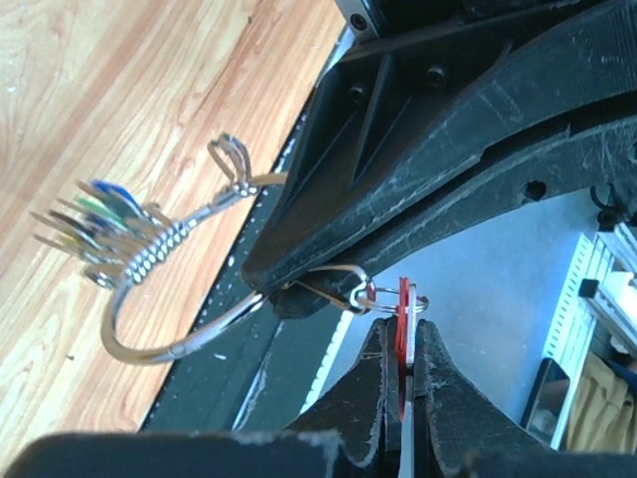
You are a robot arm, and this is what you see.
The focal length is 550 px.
What's the camera's distance to the red tag at 404,318? Answer in a sentence.

Its depth is about 123 mm.

distance from point 396,68 to the red tag at 404,318? Tell me briefly.

About 76 mm.

Need to know the nearer one: point 145,420 or point 396,68. Answer in a sentence.

Point 396,68 is the nearer one.

Determine whether point 387,38 is positioned farther from the camera than point 579,281.

no

At what distance from the camera does point 368,268 appear? Answer in a sentence.

That's 154 mm.

Less than 700 mm from the camera: is that where point 276,337 is?

yes

For this image, determine the depth of point 338,133. Answer in a sentence.

It's 171 mm away.

